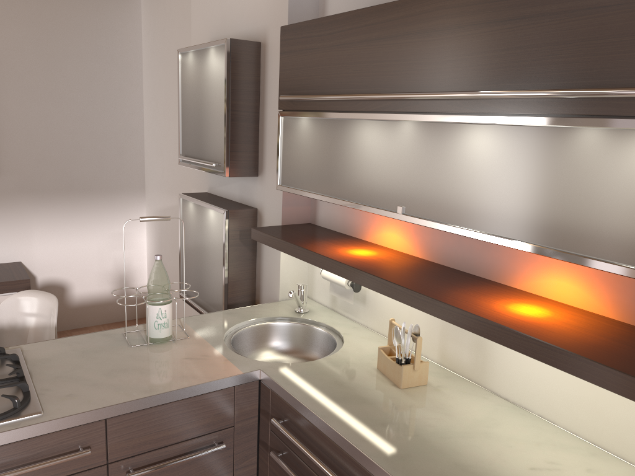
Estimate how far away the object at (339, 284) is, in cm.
225.6
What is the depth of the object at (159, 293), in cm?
197.7
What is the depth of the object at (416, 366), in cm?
179.5
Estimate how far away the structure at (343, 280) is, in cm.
225.2
